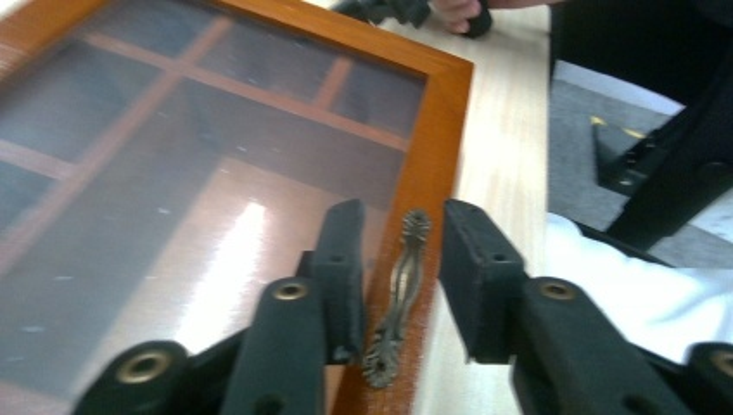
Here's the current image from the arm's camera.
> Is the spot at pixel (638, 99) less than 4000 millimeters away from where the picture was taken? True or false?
True.
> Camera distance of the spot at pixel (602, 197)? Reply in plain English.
Looks like 1309 millimeters.
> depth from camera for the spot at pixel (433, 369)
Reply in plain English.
That's 171 millimeters.
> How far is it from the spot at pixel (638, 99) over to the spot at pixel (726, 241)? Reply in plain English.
Close to 698 millimeters.
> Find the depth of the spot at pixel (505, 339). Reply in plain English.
Approximately 77 millimeters.
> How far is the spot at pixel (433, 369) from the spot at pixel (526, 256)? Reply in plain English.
About 89 millimeters.
